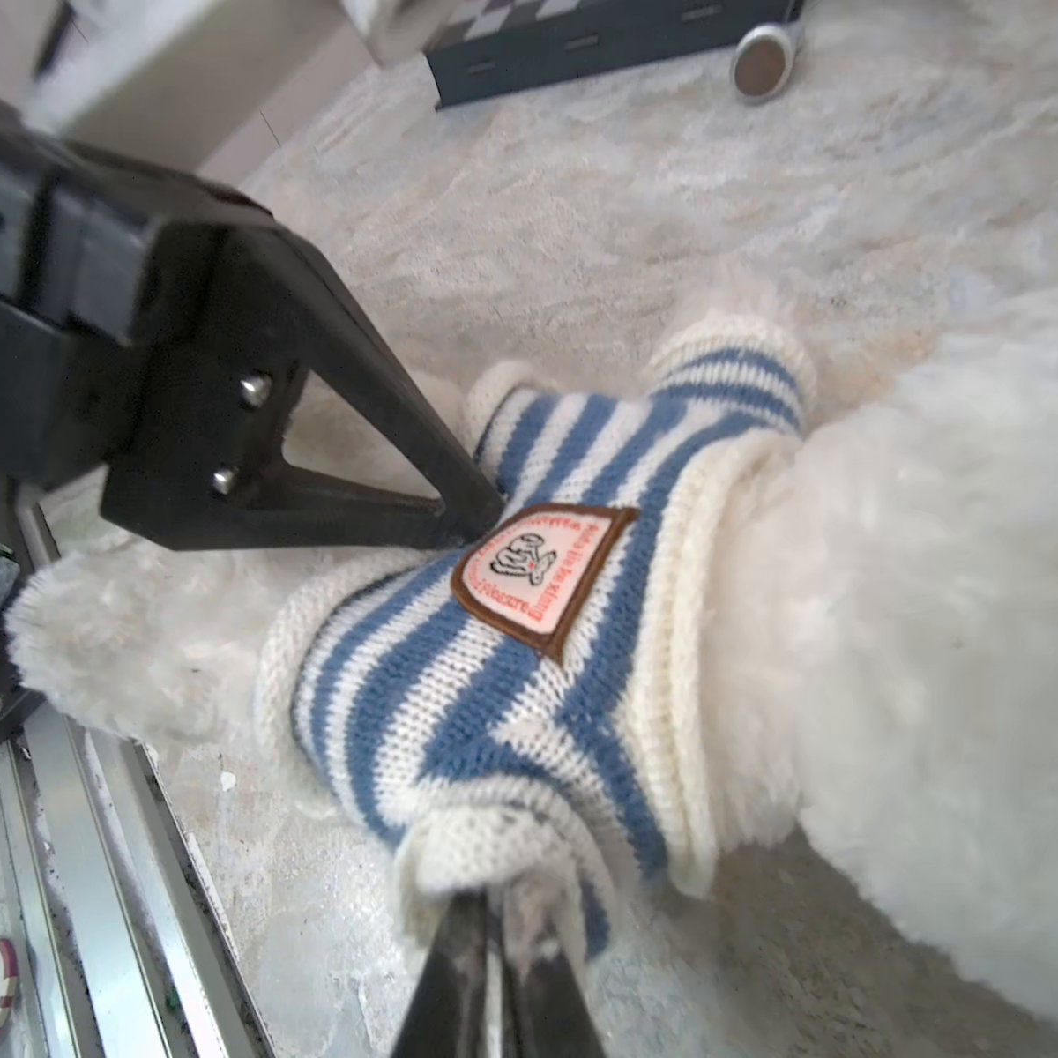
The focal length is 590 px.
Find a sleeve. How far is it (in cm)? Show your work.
Location: (733, 361)
Edges: (662, 344), (815, 385)
Size in the image = √((815 - 662)² + (385 - 344)²) = 158 px
Actual size ≈ 4.3 cm
Depth = focal length × actual size / size in the image = 590 × 4.3 / 158 = 16.1 cm
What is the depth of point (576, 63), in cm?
39.1
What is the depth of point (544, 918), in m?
0.082
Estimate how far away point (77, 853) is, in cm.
24.5
